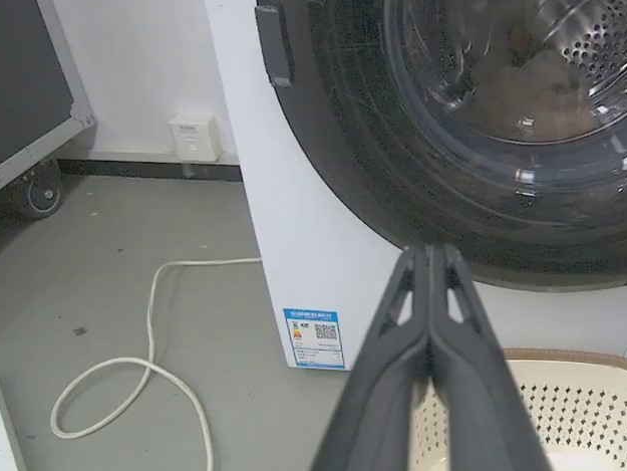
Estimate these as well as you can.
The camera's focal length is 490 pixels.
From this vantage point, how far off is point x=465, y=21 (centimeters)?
41.8 cm
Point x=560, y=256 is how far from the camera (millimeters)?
444 mm
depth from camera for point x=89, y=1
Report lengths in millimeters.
1105 mm
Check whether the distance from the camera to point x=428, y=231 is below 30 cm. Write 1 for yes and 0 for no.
0
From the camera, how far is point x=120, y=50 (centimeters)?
115.2 cm
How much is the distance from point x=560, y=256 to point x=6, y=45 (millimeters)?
1060 mm
